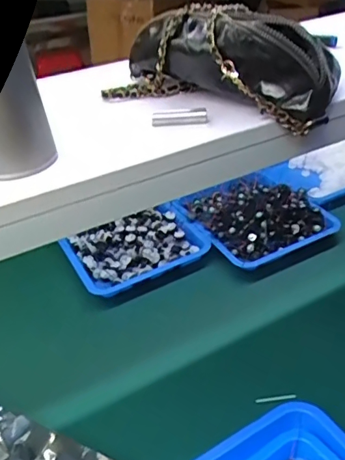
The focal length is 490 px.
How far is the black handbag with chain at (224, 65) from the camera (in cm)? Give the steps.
Edges: (131, 47), (338, 86)
Actual size ≈ 21.6 cm
Apparent size = √((338 - 131)² + (86 - 47)²) = 211 px
Distance from the camera = focal length × actual size / apparent size = 490 × 21.6 / 211 = 50.2 cm
